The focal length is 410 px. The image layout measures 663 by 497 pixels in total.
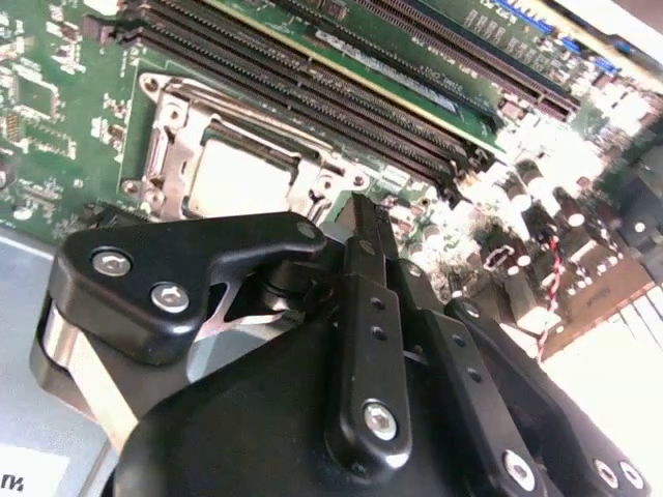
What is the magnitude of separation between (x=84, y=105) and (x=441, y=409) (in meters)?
0.181

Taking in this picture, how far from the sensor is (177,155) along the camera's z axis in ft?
0.575

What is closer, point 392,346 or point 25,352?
point 392,346

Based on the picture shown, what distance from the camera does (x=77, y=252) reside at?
0.232 ft

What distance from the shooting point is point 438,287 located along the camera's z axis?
0.222 metres

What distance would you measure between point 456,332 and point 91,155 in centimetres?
17.9

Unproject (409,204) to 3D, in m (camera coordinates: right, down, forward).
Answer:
(0.036, -0.019, 0.186)

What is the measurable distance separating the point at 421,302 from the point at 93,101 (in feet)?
0.517

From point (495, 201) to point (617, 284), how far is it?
62 millimetres

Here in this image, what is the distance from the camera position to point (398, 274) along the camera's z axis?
0.122 metres

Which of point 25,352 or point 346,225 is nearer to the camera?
point 346,225

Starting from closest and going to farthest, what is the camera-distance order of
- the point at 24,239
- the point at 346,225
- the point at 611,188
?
the point at 346,225 → the point at 611,188 → the point at 24,239

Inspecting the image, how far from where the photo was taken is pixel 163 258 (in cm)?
7.9

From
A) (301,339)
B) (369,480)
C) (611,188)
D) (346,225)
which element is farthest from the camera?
(611,188)

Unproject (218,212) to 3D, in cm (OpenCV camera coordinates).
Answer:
(-5.2, -1.6, 19.2)

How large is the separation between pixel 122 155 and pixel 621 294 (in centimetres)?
22.7

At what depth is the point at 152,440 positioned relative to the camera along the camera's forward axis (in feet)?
0.174

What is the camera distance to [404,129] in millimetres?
162

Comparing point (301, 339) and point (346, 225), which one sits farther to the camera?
point (346, 225)

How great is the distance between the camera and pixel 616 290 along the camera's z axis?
0.173 m

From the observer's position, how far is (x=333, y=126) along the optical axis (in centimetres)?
16.5

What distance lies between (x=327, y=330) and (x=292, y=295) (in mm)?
27

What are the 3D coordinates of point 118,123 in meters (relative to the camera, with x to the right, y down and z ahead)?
(-0.092, -0.053, 0.176)
